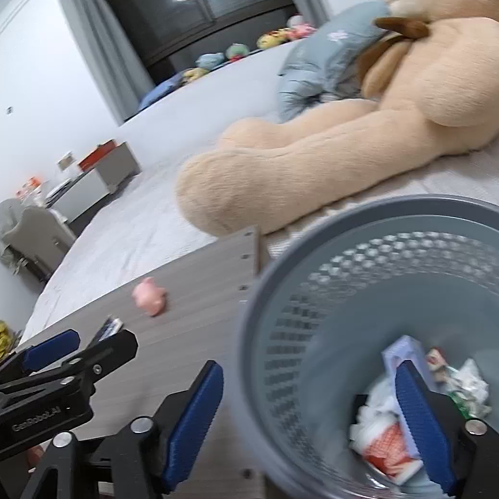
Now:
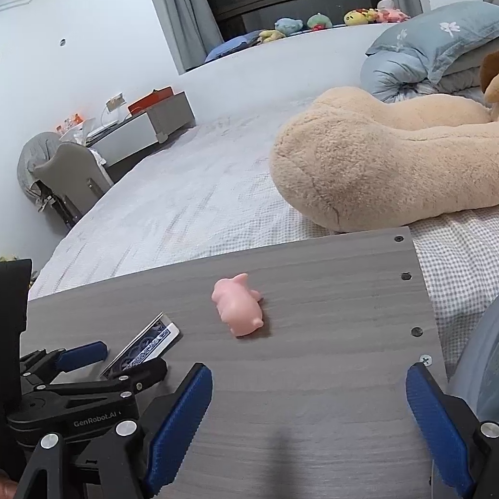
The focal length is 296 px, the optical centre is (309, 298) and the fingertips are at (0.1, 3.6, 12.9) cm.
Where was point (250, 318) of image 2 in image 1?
[153, 302]
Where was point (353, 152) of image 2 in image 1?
[226, 181]
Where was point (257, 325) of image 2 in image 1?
[159, 305]
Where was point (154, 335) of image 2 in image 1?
[107, 328]
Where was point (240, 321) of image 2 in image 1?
[148, 305]
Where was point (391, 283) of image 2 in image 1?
[235, 263]
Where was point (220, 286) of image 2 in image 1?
[138, 288]
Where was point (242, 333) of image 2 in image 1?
[152, 313]
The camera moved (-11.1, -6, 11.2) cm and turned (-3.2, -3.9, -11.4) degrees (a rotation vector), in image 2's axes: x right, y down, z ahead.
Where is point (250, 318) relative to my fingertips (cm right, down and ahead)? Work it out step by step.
Same point in image 1: (153, 302)
Lens distortion: too large to triangulate
Estimated depth ≈ 20.0 cm
Right of the camera = (x - centre x) × depth / focal length = (250 - 309) × 20.0 / 296 = -4.0 cm
Down from the camera = (y - centre y) × depth / focal length = (318 - 298) × 20.0 / 296 = 1.4 cm
Offset = (right, down, depth) - fingertips = (-4.0, 1.4, 20.0) - (0.1, 3.6, 12.9) = (-4.1, -2.2, 7.1) cm
Between the fingers? no
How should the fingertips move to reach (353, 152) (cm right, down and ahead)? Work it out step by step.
Same point in image 1: (226, 181)
Lens distortion: too large to triangulate
Estimated depth ≈ 30.3 cm
Right of the camera ≈ 5.0 cm
Down from the camera ≈ -16.5 cm
Offset = (right, down, depth) - fingertips = (5.0, -16.5, 30.3) - (0.1, 3.6, 12.9) = (4.9, -20.1, 17.4) cm
Between the fingers? no
